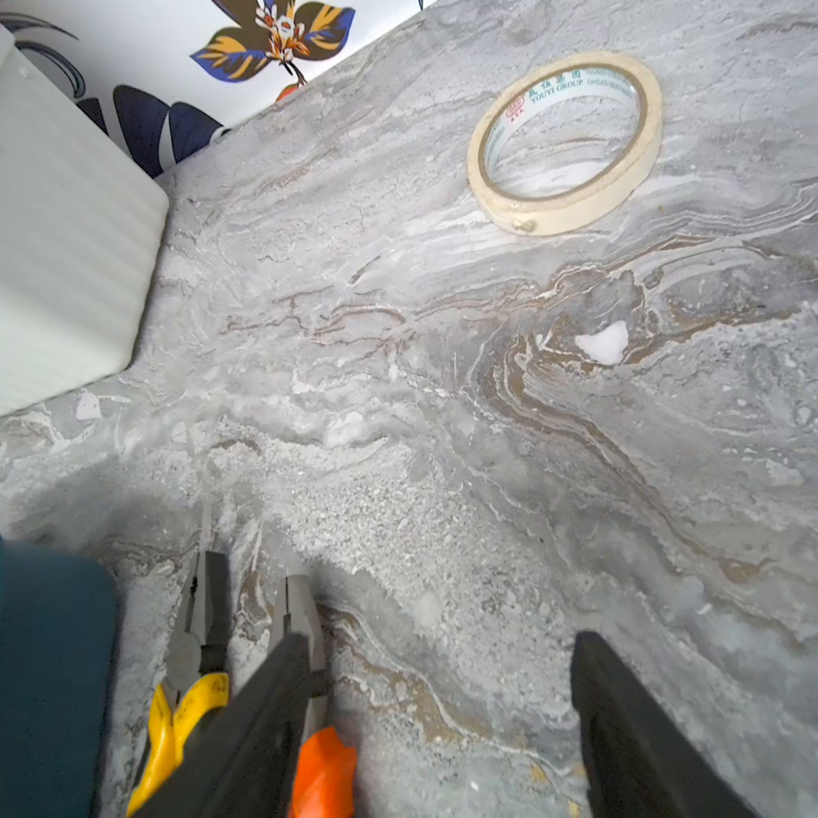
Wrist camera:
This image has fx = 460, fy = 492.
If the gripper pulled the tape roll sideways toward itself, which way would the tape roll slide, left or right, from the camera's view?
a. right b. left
b. left
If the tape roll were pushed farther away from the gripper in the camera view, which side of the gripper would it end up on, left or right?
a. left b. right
b. right
